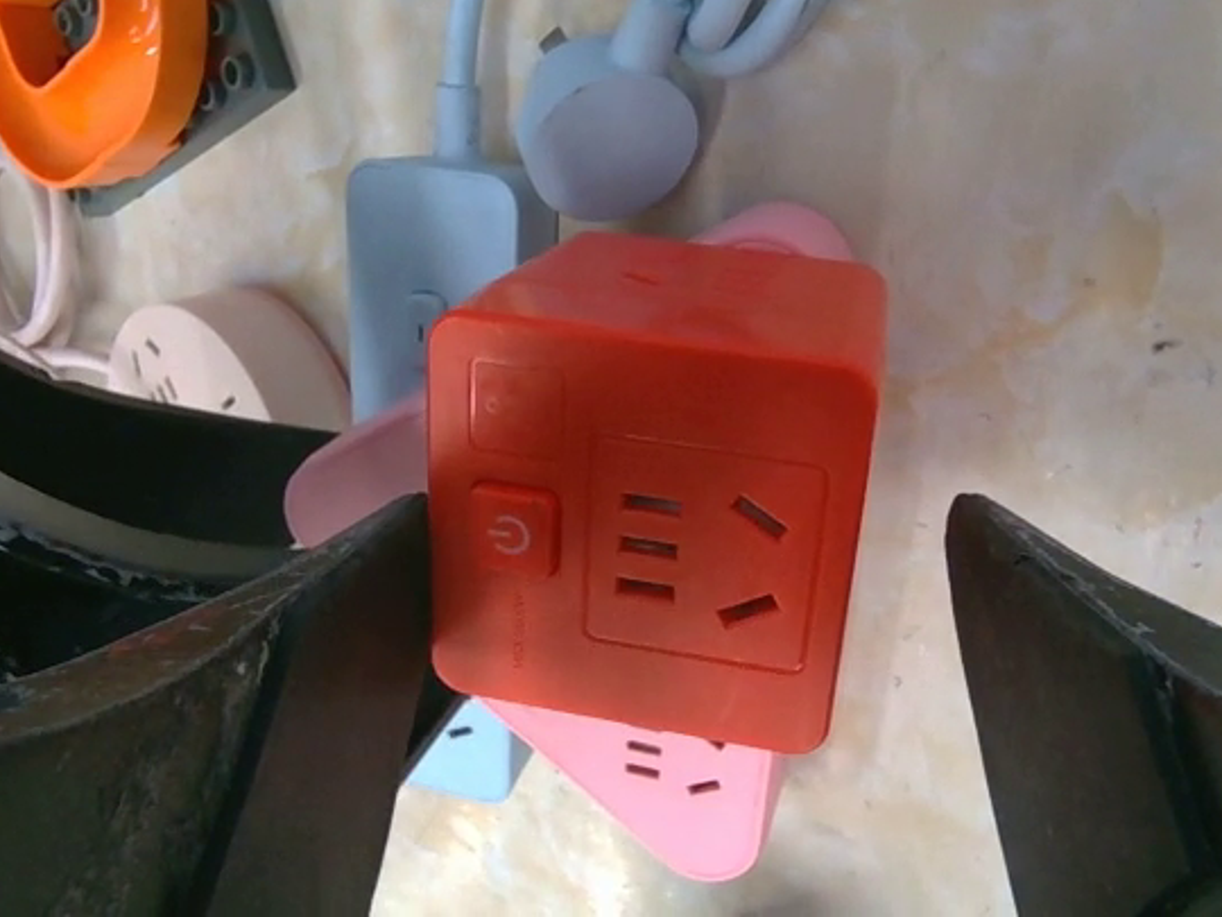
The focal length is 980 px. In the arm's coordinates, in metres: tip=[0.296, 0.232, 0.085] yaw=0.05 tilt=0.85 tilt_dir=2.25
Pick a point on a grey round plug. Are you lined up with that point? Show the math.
Grey round plug: pixel (605, 123)
Where the gripper would land if lowered straight down: (696, 515)
Gap right in the picture ~ -0.047 m
Gap up in the picture ~ 0.059 m
Picture right, in the arm's axes = (cos(yaw), sin(yaw)) = (cos(0.05), sin(0.05)) = (0.999, 0.050)
Picture up, in the arm's axes = (-sin(yaw), cos(yaw)) = (-0.050, 0.999)
Move = gap right * picture right + gap up * picture up = -0.047 * (0.999, 0.050) + 0.059 * (-0.050, 0.999) = (-0.050, 0.057) m
New position = tip + move = (0.296, 0.232) + (-0.050, 0.057) = (0.246, 0.289) m
Distance to move = sqrt((-0.050)**2 + 0.057**2) = 0.076 m
Lined up (within 0.02 m)? 0.076 >= 0.02, so no
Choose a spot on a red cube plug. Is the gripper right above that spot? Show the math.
Red cube plug: pixel (666, 487)
Where the gripper would land if lowered straight down: (696, 515)
Gap right in the picture ~ 0.010 m, ignoring height (the point only appears left of the landing spot because of the viewpoint)
Gap up in the picture ~ 0.012 m
Picture right, in the arm's axes = (cos(yaw), sin(yaw)) = (cos(0.05), sin(0.05)) = (0.999, 0.050)
Picture up, in the arm's axes = (-sin(yaw), cos(yaw)) = (-0.050, 0.999)
Move = gap right * picture right + gap up * picture up = 0.010 * (0.999, 0.050) + 0.012 * (-0.050, 0.999) = (0.009, 0.012) m
New position = tip + move = (0.296, 0.232) + (0.009, 0.012) = (0.305, 0.244) m
Distance to move = sqrt(0.009**2 + 0.012**2) = 0.015 m
Lined up (within 0.02 m)? 0.015 < 0.02, so yes
